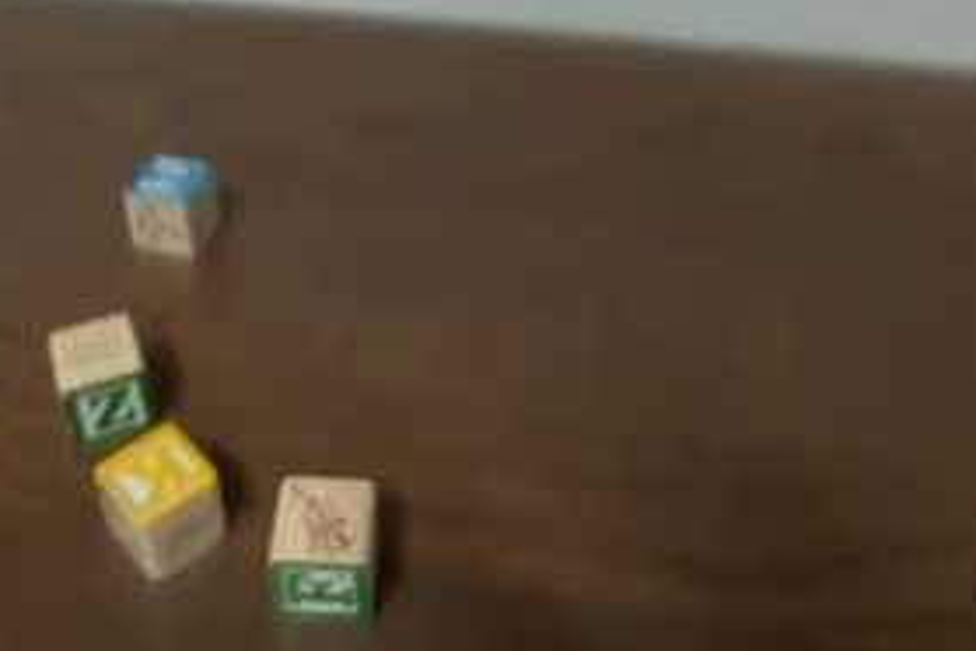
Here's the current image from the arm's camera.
Work out how far the yellow-bordered block at (x=152, y=477) is from the camera's viewpoint. A rough figure will do.
=> Close to 14 in.
narrower than 2 in, the yellow-bordered block at (x=152, y=477)? (Y/N)
=> Y.
